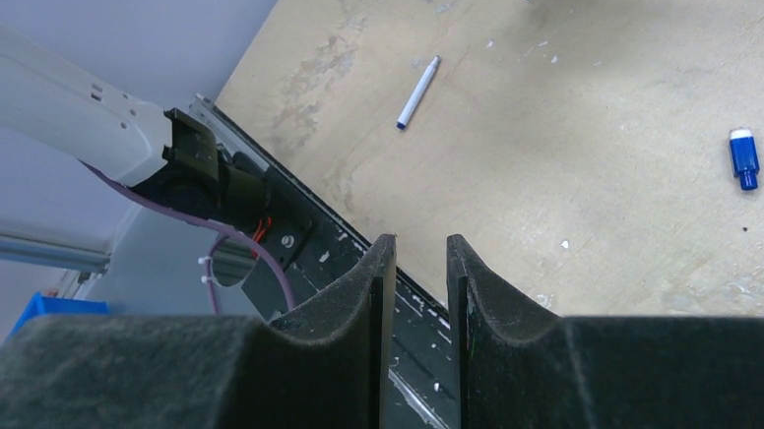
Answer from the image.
How far forward is the blue cap located at (746,177), measured from the fingertips along where the gripper points in inches? 3.7 inches.
How far should the end effector advance along its axis to be level with the white pen located at (415,96) in inches? 10.7 inches.
which way to nudge the arm for the blue cap located at (746,177), left or right Right.
How much lateral travel brings the tool tip in line with the white pen located at (415,96) in inches? 0.3 inches to the left.
